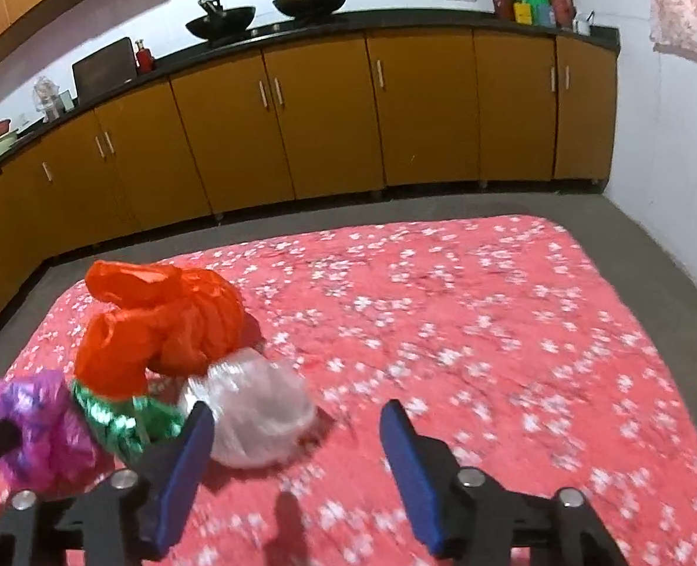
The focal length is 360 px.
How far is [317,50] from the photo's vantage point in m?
1.12

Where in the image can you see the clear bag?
(256, 415)

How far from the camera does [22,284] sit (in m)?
1.39

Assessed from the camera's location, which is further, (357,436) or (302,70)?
(302,70)

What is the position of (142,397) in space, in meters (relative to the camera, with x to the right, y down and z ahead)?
(-0.092, 0.051, 0.138)

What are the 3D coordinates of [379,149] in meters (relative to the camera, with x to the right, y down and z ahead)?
(0.135, -0.534, 1.371)

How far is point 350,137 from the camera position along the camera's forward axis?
1.34m

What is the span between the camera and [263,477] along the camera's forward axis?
0.491 ft

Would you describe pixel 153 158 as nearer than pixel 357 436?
No

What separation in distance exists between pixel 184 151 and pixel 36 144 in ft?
2.68

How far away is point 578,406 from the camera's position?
158mm

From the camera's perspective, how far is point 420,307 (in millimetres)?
235

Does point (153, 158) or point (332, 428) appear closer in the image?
point (332, 428)

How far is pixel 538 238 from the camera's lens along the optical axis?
0.937 feet

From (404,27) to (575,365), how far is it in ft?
4.37

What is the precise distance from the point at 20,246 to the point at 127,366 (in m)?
2.03

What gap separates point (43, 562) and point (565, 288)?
0.30 m

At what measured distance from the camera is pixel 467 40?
1088mm
